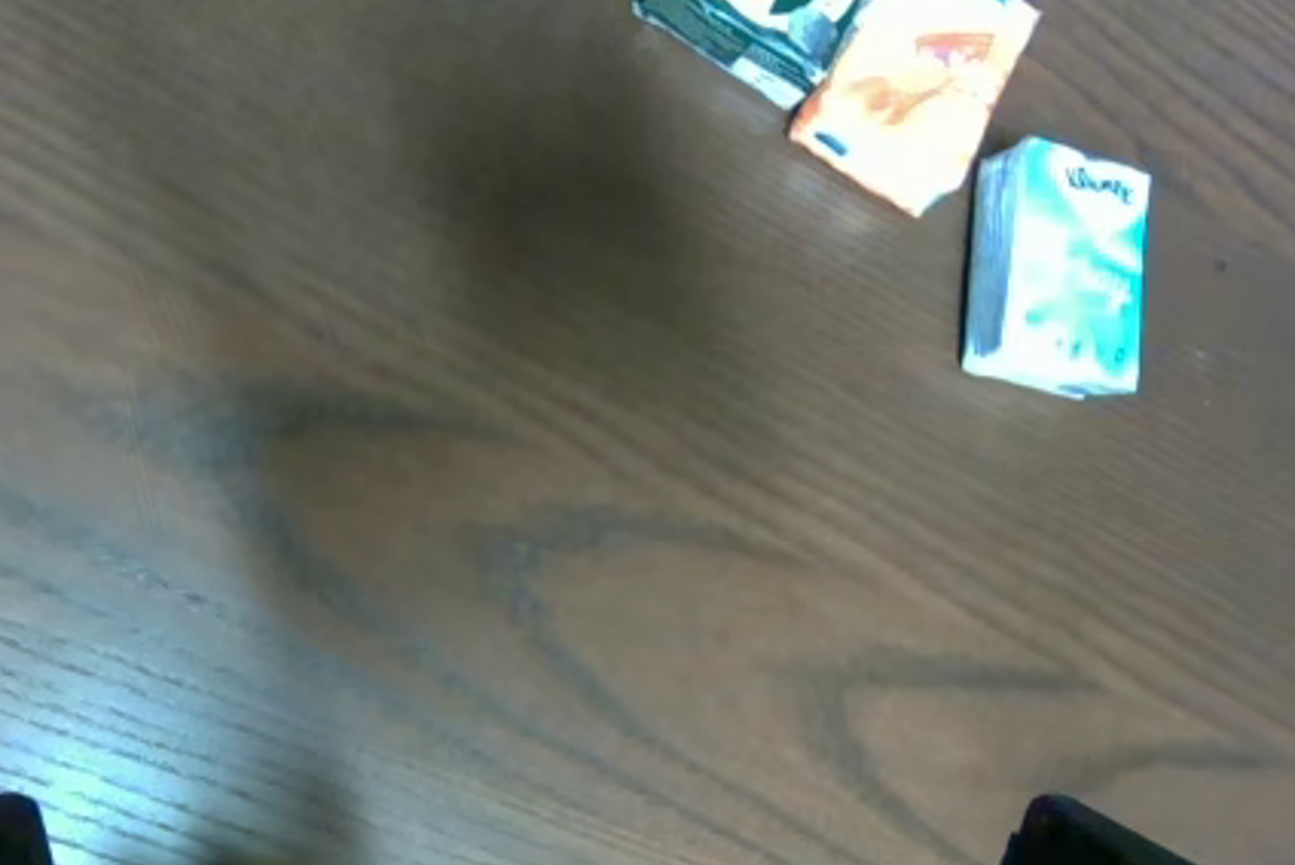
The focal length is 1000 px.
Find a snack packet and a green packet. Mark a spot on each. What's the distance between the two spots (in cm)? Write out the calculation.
Snack packet: at (896, 111), depth ≈ 30.1 cm
Green packet: at (752, 4), depth ≈ 29.0 cm
Difference across the image ≈ 5.4 cm
Depth difference = 30.1 − 29.0 = 1.1 cm
Total distance = √(difference across the image² + depth difference²) = √(5.4² + 1.1²) = 5.5 cm
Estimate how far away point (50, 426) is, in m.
0.257
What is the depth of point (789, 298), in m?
0.315
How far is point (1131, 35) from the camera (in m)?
0.358
